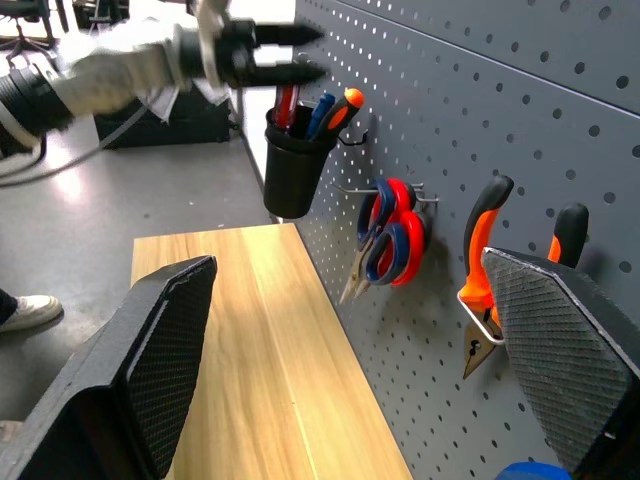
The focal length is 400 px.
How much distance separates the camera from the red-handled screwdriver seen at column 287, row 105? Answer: 39.5 cm
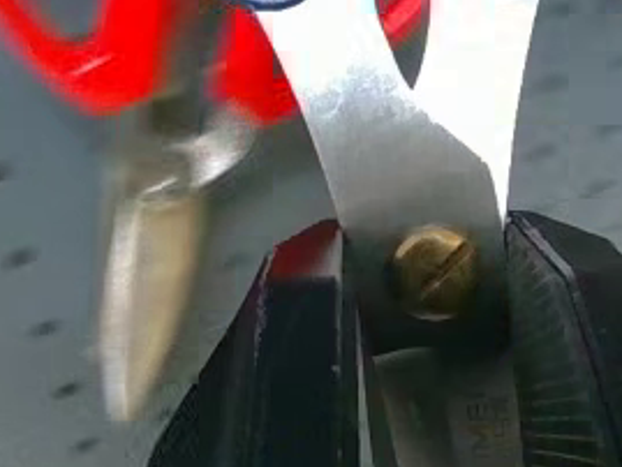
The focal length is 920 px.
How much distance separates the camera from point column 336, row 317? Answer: 7.8 cm
